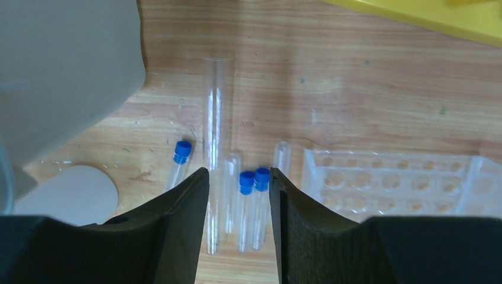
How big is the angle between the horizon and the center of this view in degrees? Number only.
67
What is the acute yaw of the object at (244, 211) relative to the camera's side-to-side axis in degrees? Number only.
88
